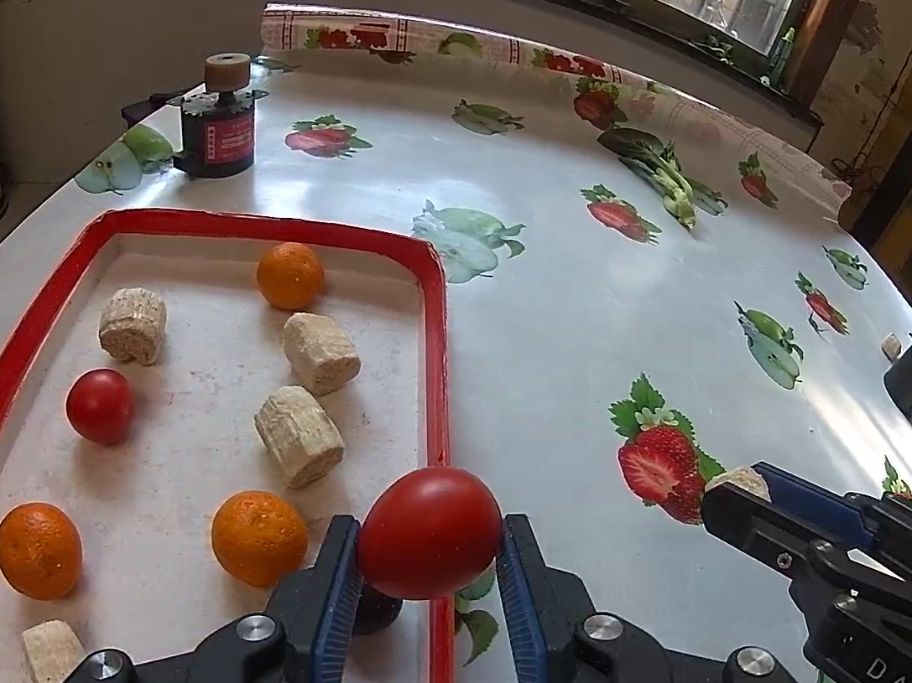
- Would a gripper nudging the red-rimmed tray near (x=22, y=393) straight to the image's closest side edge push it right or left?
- left
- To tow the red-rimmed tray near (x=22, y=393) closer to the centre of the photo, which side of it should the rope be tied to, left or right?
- right
